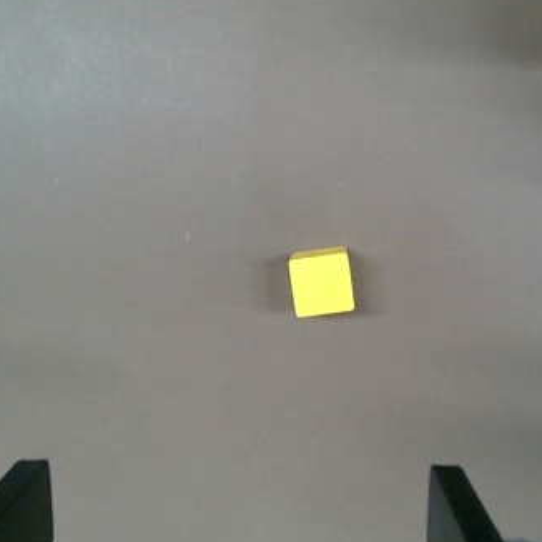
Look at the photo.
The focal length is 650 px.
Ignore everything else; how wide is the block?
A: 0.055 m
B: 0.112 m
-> A
